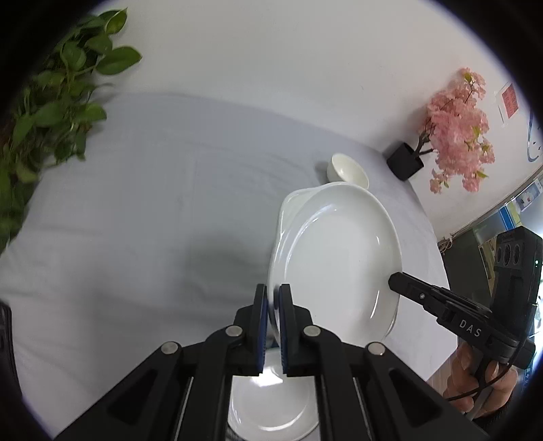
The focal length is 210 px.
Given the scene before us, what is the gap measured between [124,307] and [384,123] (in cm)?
82.7

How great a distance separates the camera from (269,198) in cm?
36.9

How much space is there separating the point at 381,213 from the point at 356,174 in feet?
1.099

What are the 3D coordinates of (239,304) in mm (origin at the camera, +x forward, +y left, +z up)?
(266, 44, -94)

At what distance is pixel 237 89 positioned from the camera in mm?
452

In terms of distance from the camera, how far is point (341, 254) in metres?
0.165

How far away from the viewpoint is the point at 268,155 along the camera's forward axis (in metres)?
0.427

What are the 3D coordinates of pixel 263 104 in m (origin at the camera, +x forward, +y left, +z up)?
(0.504, 0.026, 0.364)

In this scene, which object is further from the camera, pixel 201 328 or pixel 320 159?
pixel 320 159

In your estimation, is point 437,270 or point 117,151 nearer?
point 117,151

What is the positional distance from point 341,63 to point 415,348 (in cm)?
73.3

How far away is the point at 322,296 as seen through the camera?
15.0 cm

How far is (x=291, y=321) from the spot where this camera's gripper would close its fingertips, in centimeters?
4.8

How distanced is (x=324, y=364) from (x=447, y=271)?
264.1 centimetres

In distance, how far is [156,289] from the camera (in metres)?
0.230

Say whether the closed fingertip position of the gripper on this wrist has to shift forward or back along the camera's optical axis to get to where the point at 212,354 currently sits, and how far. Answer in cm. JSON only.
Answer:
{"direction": "back", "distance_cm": 7.0}

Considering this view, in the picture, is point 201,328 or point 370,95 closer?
point 201,328

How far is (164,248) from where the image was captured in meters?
0.258

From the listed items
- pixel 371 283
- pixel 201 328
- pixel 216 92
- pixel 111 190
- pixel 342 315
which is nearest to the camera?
pixel 342 315

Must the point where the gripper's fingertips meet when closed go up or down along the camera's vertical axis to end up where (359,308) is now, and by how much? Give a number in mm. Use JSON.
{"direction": "down", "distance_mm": 33}

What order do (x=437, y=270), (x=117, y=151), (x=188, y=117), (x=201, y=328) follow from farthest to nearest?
(x=437, y=270), (x=188, y=117), (x=117, y=151), (x=201, y=328)

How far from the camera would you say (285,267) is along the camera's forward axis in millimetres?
137

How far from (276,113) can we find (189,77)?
0.891 feet

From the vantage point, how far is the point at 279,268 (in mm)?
131

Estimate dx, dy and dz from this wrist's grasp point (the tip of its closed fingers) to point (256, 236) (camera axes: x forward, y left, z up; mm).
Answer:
(193, 25, 30)

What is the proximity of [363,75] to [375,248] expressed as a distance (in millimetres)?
534

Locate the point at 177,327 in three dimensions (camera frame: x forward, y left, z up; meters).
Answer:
(0.219, 0.117, -0.116)
